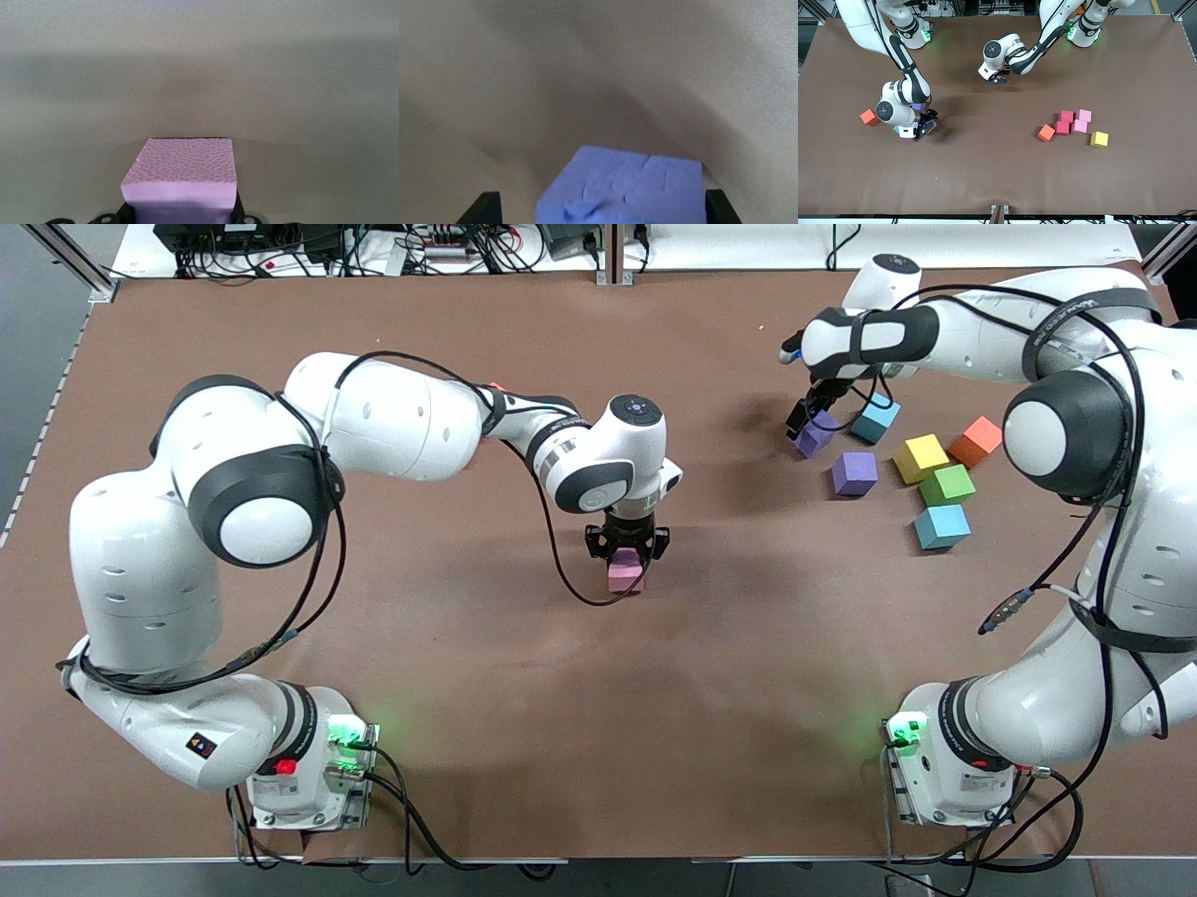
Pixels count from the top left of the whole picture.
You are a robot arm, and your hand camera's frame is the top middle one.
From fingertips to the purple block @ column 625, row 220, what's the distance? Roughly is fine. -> 0.05 m.
